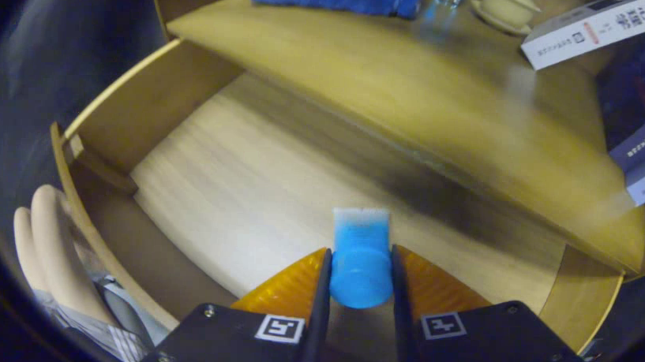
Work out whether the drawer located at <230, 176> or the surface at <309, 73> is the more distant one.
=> I'd go with the drawer located at <230, 176>.
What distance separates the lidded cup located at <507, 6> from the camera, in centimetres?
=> The lidded cup located at <507, 6> sits about 15.9 cm away.
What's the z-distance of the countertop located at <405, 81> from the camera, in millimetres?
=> Somewhere near 146 mm.
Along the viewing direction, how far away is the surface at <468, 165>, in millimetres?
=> Depth: 121 mm.
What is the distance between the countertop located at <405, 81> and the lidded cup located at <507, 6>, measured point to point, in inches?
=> That's roughly 7.9 in.
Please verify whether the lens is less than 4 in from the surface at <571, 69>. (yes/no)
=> No
